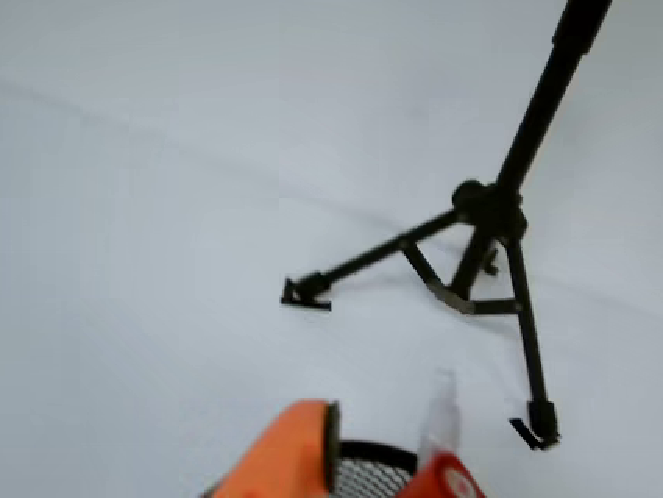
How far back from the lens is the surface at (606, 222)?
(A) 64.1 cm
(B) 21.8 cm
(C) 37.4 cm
(C)
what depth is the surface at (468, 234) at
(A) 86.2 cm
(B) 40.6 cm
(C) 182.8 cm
(B)
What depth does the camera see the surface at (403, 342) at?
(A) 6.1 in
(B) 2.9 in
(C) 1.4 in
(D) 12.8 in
(D)
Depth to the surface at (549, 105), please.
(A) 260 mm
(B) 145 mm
(A)
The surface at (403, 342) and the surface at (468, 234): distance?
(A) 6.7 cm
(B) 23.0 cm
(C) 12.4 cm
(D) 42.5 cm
(C)
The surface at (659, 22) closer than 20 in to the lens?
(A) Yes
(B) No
(A)
